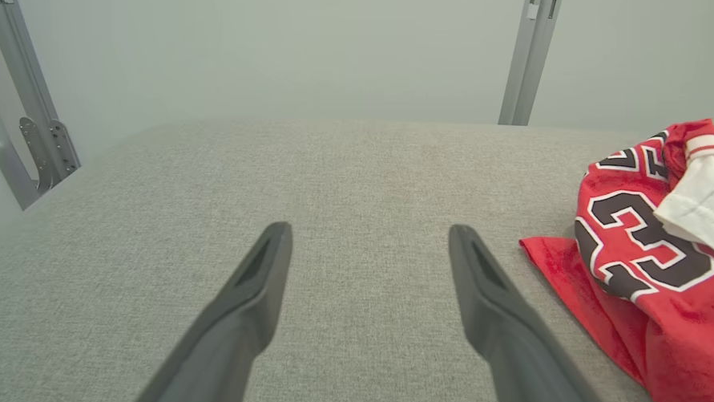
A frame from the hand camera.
far object the surface at (513, 392) vs the garment at (695, 277)	the garment at (695, 277)
